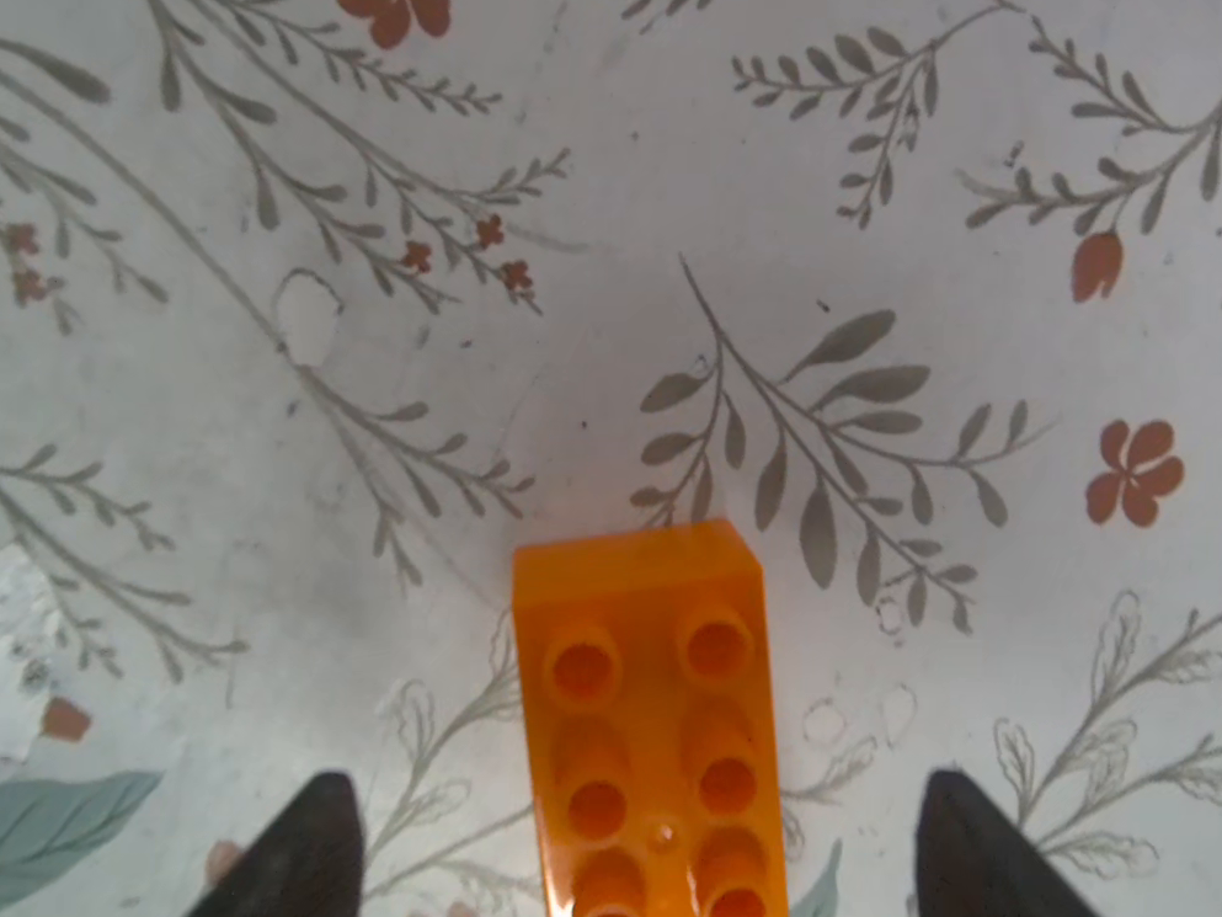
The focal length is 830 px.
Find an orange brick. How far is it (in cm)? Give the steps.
Position in the image: (645, 657)
Endpoints: (537, 821), (778, 795)
Apparent size = √((778 − 537)² + (821 − 795)²) = 242 px
Actual size ≈ 3.0 cm
Depth = focal length × actual size ÷ apparent size = 830 × 3.0 ÷ 242 = 10.3 cm
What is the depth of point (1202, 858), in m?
0.131
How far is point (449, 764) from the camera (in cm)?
11.7
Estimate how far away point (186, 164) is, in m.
0.106
